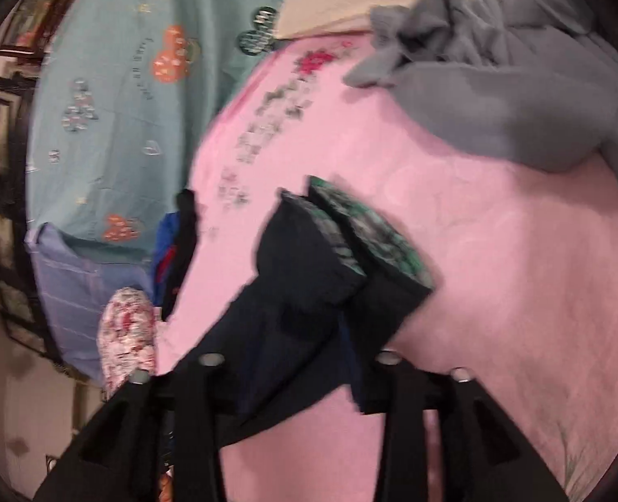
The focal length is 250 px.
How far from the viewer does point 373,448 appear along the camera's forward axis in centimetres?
8.6

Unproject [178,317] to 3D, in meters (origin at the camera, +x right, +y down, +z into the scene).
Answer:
(-0.290, 0.151, 0.493)

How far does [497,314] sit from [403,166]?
103 mm

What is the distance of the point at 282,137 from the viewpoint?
30.9 cm

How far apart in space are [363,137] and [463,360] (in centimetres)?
17.2

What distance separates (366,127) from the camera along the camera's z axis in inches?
7.29

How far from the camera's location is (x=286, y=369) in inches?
5.92

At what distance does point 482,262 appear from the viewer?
0.087m

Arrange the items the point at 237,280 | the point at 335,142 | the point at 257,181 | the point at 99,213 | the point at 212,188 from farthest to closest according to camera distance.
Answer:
the point at 99,213 → the point at 212,188 → the point at 257,181 → the point at 237,280 → the point at 335,142

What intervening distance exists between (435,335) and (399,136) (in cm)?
12.9

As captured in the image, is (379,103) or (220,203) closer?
(379,103)

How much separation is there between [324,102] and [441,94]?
18.5 centimetres

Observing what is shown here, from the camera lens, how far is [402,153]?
146mm

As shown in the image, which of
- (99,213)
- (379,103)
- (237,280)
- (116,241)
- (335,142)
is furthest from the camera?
(116,241)

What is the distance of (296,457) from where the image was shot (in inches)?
4.67

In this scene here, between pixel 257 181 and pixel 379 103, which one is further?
pixel 257 181

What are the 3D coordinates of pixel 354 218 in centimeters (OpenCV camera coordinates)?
(2.6, -1.8, 14.1)

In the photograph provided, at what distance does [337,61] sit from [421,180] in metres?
0.266

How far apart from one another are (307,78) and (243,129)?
187mm

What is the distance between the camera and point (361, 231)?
0.435 ft

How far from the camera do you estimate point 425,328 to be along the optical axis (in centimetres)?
9.9

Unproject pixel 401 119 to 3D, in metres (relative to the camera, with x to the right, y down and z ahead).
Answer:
(0.068, -0.095, 0.155)
